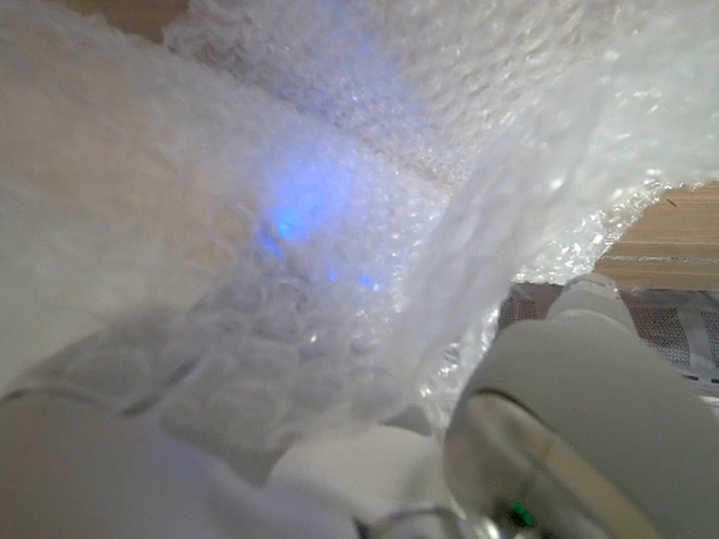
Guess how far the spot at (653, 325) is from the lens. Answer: Estimated at 24.4 inches.
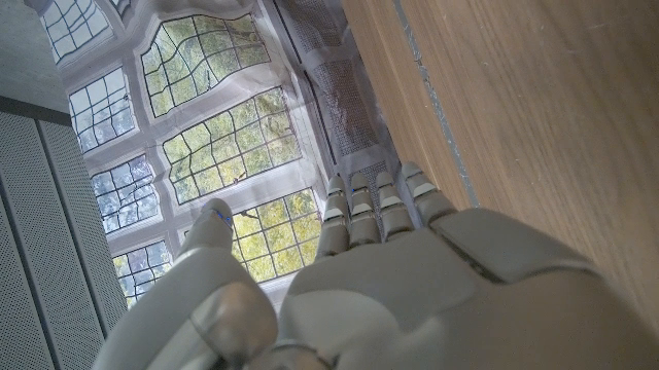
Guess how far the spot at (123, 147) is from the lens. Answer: Estimated at 24.3 inches.
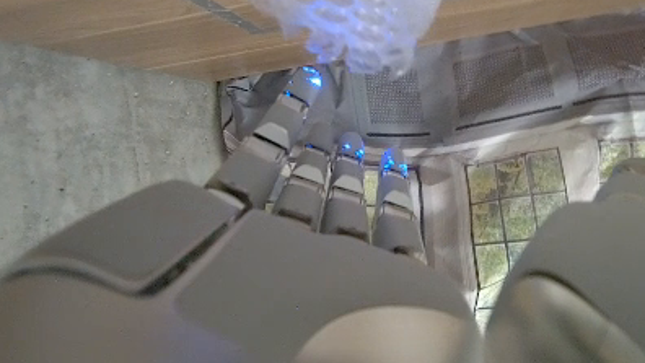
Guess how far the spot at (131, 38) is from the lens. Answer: Estimated at 18.0 inches.
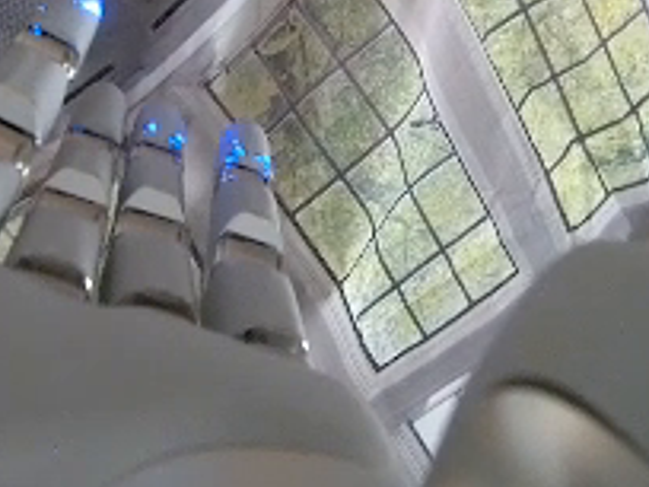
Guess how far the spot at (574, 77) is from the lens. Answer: Estimated at 26.7 inches.
